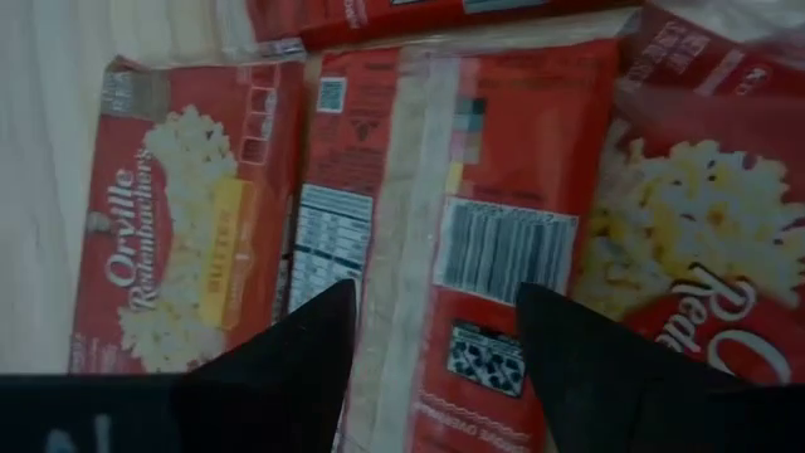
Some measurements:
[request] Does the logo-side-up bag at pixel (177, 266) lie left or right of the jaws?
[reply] left
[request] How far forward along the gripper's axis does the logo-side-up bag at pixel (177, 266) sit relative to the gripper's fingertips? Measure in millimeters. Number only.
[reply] 70
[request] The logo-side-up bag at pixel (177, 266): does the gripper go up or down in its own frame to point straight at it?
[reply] down
